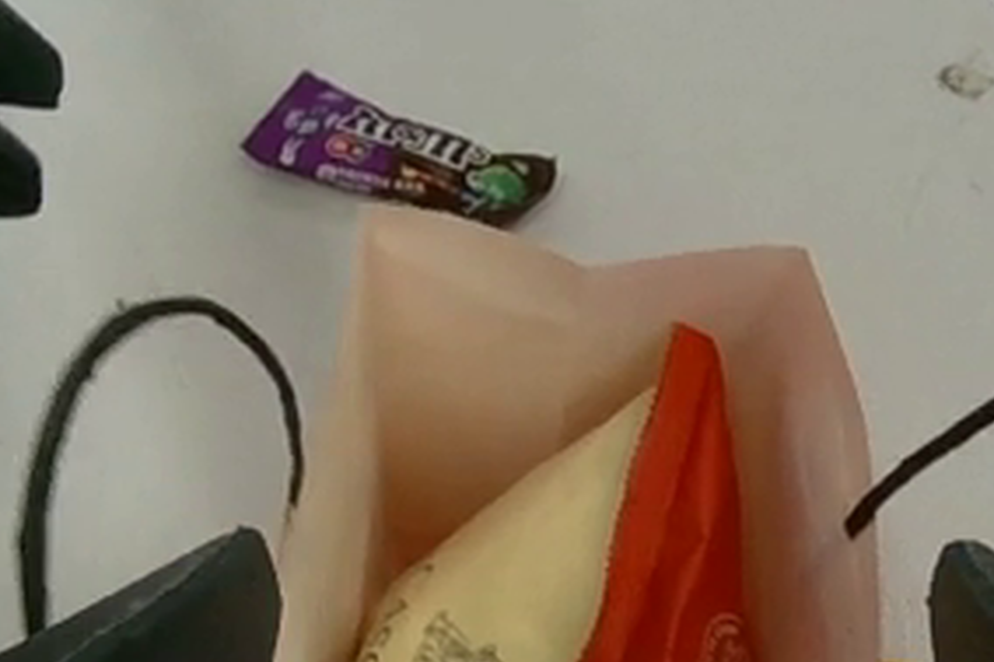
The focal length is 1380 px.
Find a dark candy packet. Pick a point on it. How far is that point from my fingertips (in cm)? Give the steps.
Where the fingertips would meet: at (601, 573), depth ≈ 14.9 cm
Dark candy packet: at (320, 134), depth ≈ 63.7 cm
Forward = object depth - fingertip depth = 63.7 - 14.9 = 48.8 cm
Right of the fingertips ≈ -15.1 cm
Down from the fingertips ≈ -14.9 cm
Total distance = √(forward² + right² + down²) = √(48.8² + (-15.1)² + (-14.9)²) = 53.2 cm
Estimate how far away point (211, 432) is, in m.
0.577
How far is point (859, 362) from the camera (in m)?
0.639
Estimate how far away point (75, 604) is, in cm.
53.6
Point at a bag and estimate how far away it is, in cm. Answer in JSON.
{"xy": [491, 348], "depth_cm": 35.6}
